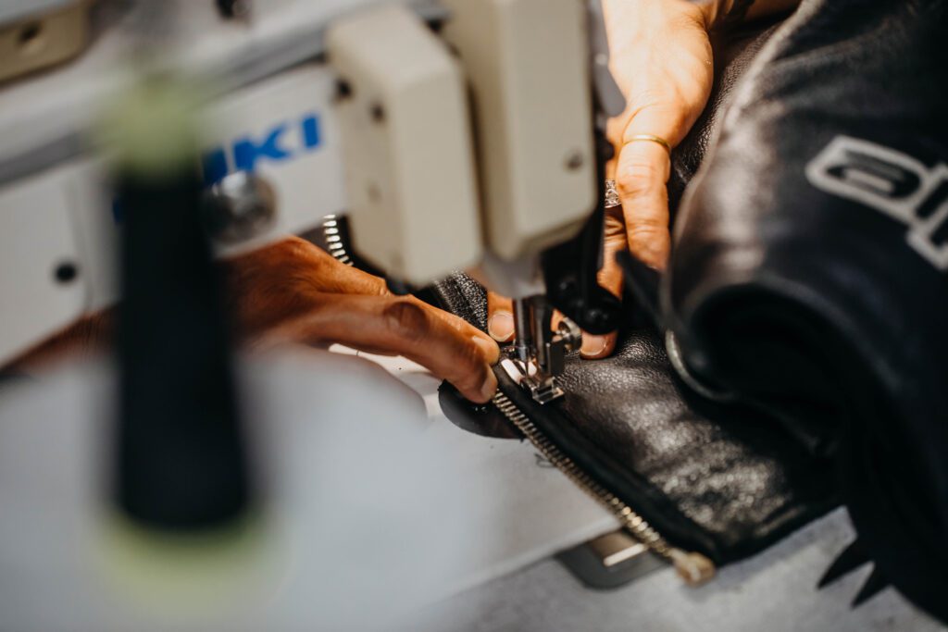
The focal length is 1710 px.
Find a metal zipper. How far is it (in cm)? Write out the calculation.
Position in the image: (609, 501)
Edge pixels: (492, 400), (706, 580)
Size in the image = √((706 - 492)² + (580 - 400)²) = 280 px
Real size ≈ 10.5 cm
Depth = focal length · real size / size in the image = 1710 · 10.5 / 280 = 64.1 cm
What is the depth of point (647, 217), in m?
0.75
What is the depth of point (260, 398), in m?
0.67
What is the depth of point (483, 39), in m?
0.54
